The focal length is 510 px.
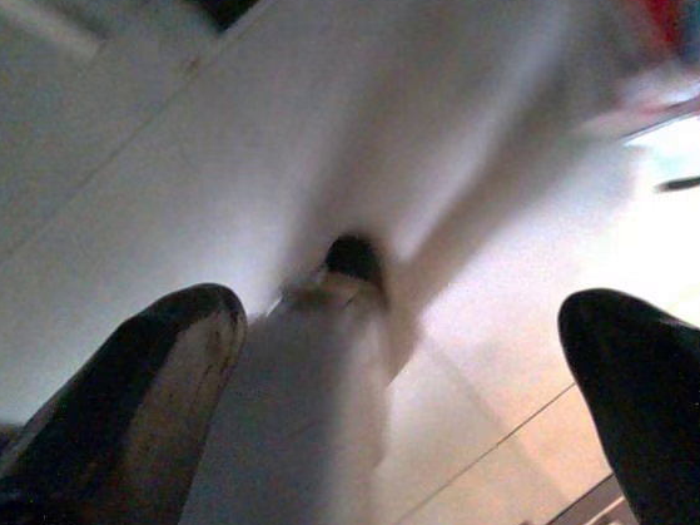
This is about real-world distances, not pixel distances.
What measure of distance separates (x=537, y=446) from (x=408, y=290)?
0.250 m

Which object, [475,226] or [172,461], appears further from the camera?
[475,226]

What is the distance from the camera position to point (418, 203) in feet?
1.973

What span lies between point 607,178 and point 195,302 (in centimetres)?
59.6

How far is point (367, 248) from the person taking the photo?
0.612 meters

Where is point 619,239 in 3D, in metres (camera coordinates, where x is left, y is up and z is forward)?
(-0.315, 0.026, 0.586)

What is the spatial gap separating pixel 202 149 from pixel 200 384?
0.581m

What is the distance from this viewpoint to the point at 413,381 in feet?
2.056

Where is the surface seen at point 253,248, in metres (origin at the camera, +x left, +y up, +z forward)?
(0.118, 0.017, 0.627)

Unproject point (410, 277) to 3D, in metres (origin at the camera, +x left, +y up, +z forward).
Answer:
(-0.073, -0.018, 0.611)

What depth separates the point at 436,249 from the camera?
0.605m

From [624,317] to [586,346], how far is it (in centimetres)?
1.1

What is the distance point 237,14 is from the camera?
601mm

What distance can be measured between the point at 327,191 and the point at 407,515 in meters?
0.421

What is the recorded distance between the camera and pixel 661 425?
7.2cm

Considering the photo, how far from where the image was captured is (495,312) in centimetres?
60.6

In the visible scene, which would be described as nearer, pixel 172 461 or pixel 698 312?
pixel 172 461

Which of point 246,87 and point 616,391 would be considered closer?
point 616,391

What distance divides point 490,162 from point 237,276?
33.4 centimetres

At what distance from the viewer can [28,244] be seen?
65.6 cm

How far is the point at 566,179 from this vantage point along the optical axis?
1.908ft
